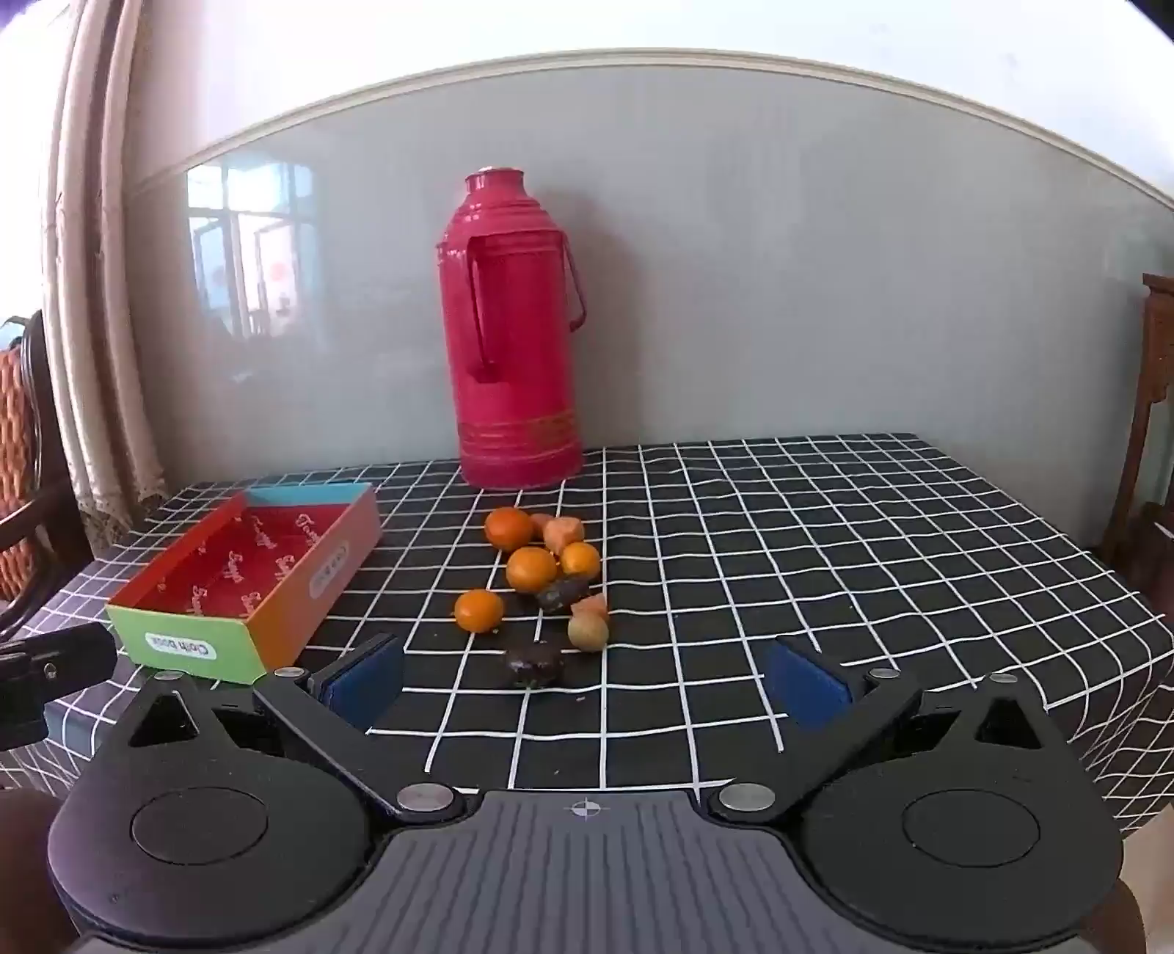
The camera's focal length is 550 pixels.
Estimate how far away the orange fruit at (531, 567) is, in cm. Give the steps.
Real size ≈ 3.6 cm
Endpoints: (513, 587), (547, 552)
Size in pixels = sqrt((547 - 513)^2 + (587 - 552)^2) = 49 px
Depth = focal length * real size / size in pixels = 550 * 3.6 / 49 = 40.4 cm
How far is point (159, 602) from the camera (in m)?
0.356
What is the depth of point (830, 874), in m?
0.041
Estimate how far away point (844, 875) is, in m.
0.041
